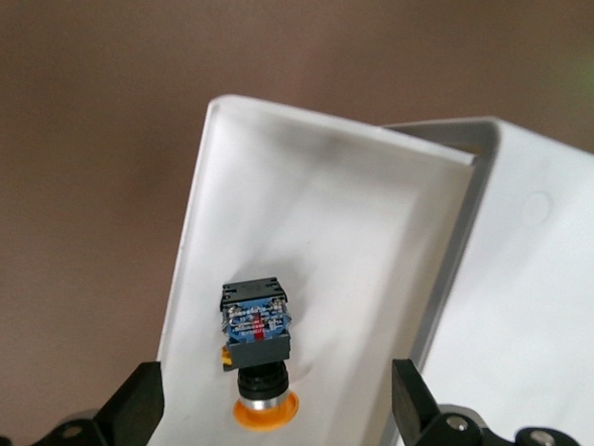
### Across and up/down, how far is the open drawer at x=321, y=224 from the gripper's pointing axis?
Right 2.2cm; up 5.3cm

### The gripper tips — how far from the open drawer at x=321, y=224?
Around 8.8cm

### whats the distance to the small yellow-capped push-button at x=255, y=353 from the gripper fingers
Around 4.2cm

